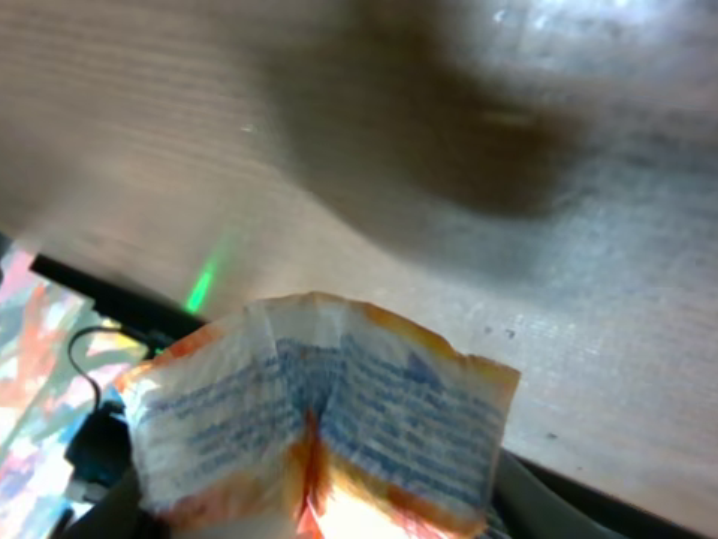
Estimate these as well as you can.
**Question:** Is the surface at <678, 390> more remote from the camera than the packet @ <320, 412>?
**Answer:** yes

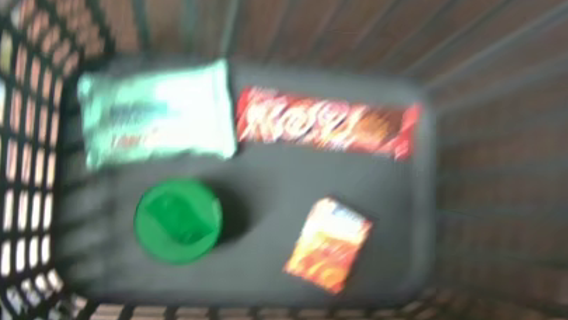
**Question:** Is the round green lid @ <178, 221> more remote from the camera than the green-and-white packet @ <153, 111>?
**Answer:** no

